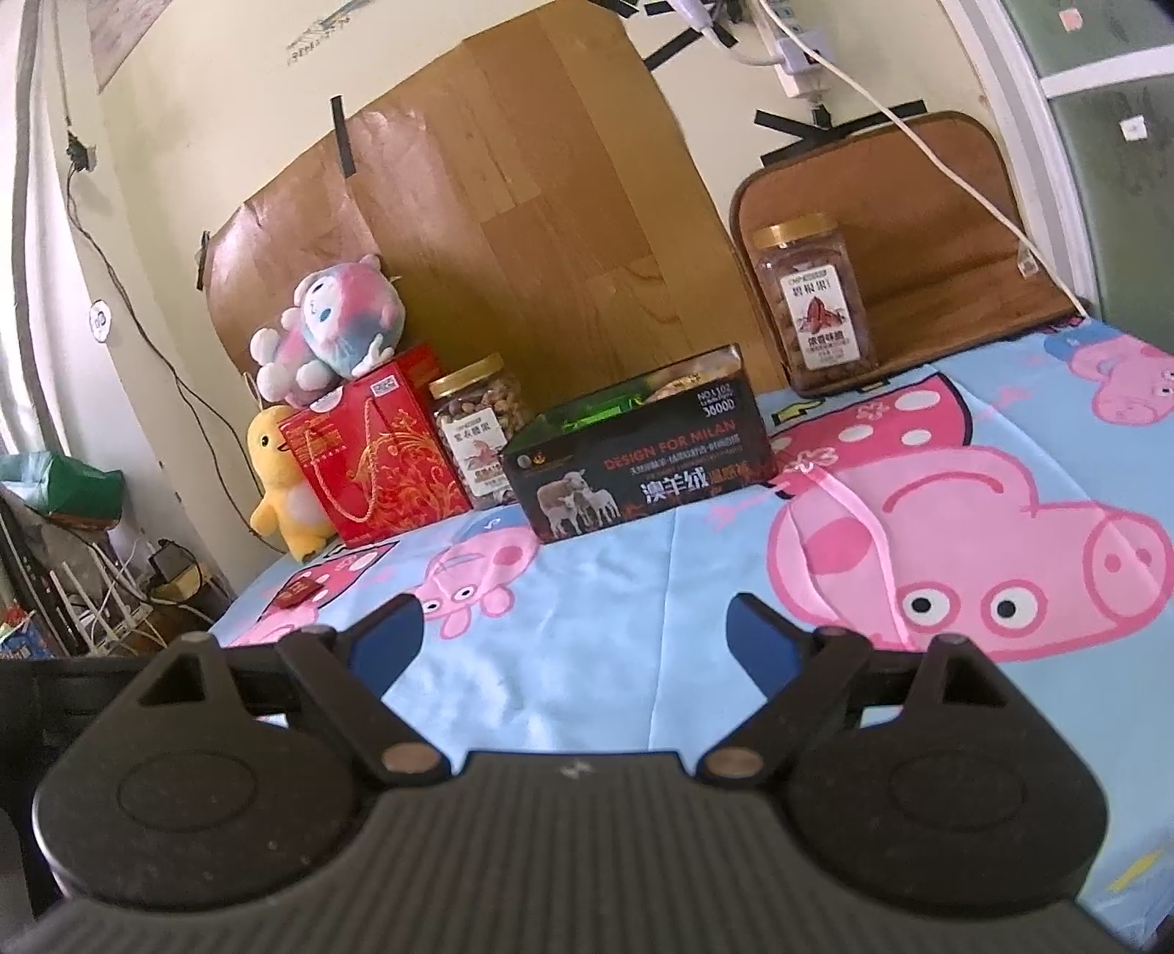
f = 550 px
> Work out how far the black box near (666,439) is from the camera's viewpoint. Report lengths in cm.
38.6 cm.
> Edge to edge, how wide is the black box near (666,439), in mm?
196 mm.
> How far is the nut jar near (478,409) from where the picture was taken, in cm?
57.0 cm.
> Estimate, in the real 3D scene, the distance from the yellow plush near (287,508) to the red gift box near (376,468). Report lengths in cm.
18.5 cm.
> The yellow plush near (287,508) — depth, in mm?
688 mm.
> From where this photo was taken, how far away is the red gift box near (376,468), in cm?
62.3 cm.
